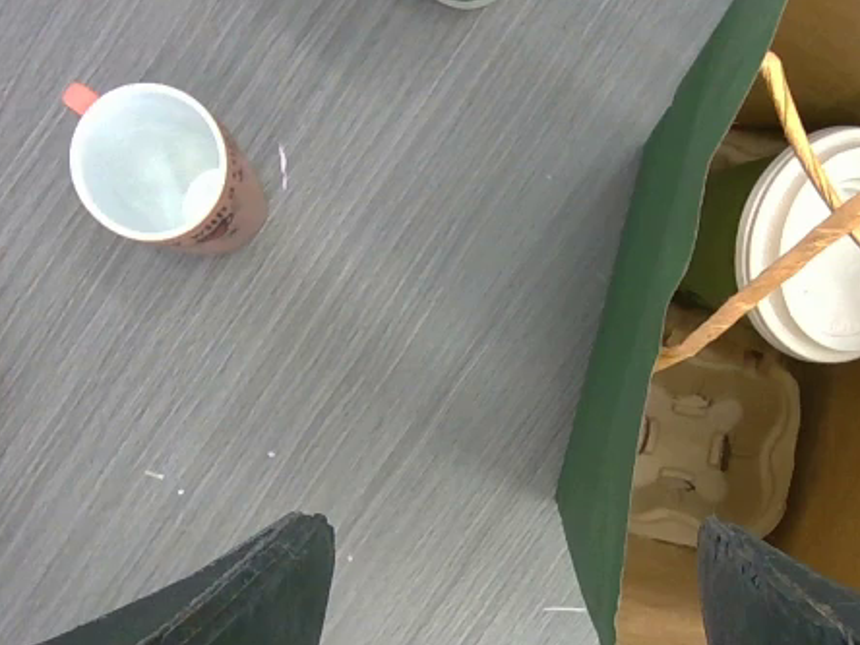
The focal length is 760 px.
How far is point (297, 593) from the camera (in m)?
0.126
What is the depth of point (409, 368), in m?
0.426
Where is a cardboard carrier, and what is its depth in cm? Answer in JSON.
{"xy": [711, 442], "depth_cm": 41.3}
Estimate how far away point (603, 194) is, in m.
0.422
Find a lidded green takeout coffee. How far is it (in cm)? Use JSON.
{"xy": [853, 301], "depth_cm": 28.9}
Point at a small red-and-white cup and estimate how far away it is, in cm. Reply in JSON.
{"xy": [159, 169], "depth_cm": 38.2}
